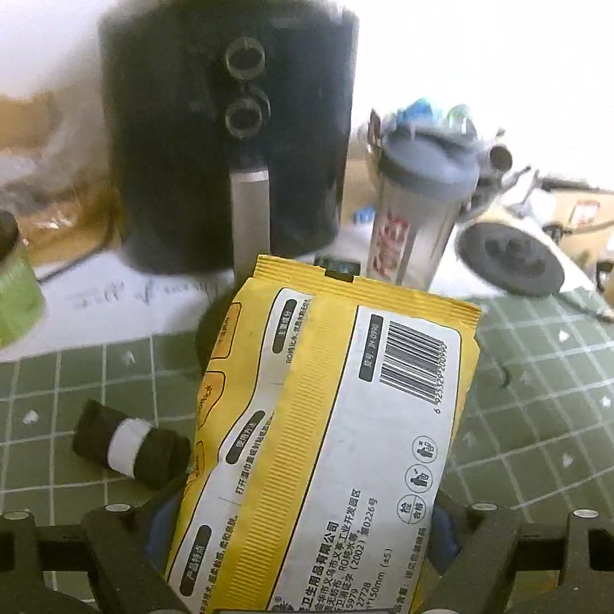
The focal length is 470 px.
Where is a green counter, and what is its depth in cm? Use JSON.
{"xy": [12, 386], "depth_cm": 37.4}
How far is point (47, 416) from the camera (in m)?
0.359
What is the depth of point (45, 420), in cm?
35.7
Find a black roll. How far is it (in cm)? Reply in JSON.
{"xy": [131, 444], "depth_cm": 31.7}
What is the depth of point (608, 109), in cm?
71.8
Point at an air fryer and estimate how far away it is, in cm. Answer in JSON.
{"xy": [231, 147], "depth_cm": 34.9}
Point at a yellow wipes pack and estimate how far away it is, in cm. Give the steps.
Pixel: (325, 436)
Edge pixels: (196, 429), (438, 490)
Size in the image = √((438 - 196)² + (490 - 429)²) = 250 px
True size ≈ 6.7 cm
Distance = focal length × true size / size in the image = 470 × 6.7 / 250 = 12.6 cm
